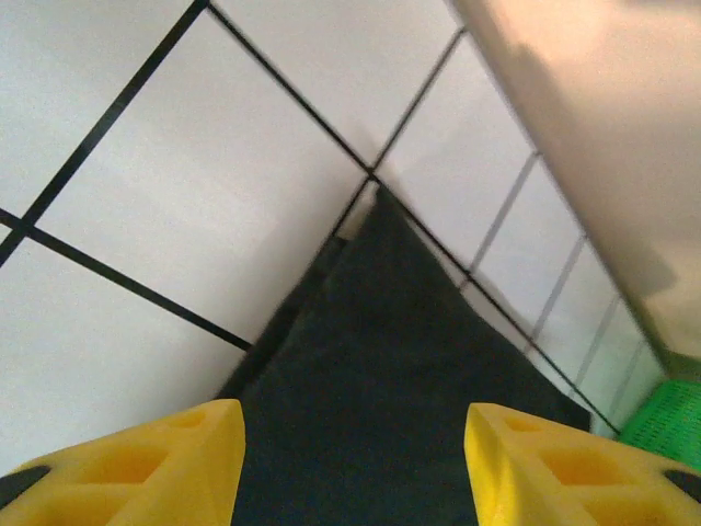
Q: The black t-shirt at pixel (405, 363), left of the hand or right of it?
A: right
Q: how far ahead along the gripper direction is the black t-shirt at pixel (405, 363)
A: 11 centimetres
